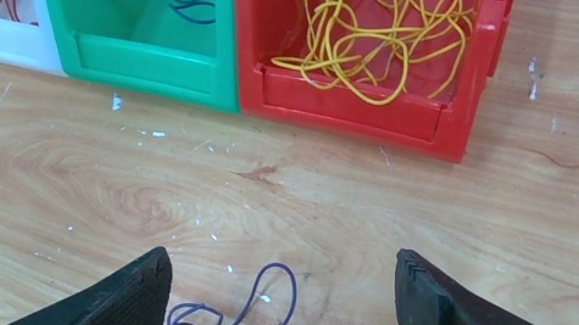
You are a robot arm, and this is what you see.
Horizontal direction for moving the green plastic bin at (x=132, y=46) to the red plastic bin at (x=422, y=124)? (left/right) right
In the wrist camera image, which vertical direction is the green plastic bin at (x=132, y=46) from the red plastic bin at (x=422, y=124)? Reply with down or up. up
